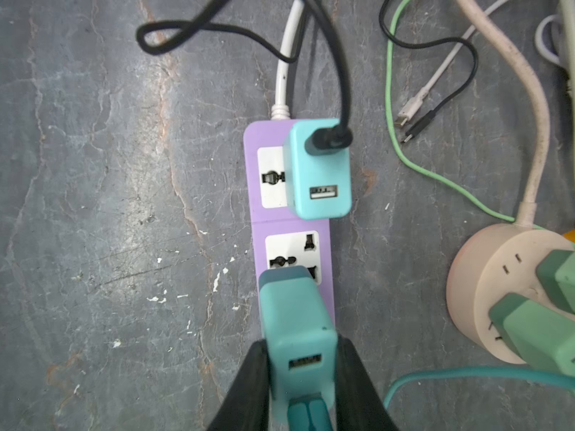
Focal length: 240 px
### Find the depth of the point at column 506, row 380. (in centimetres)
It's roughly 21.6cm from the lens.

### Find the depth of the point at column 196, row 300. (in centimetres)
It's roughly 17.8cm from the lens.

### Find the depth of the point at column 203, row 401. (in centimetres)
It's roughly 18.7cm from the lens.

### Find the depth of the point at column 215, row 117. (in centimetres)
It's roughly 16.6cm from the lens.

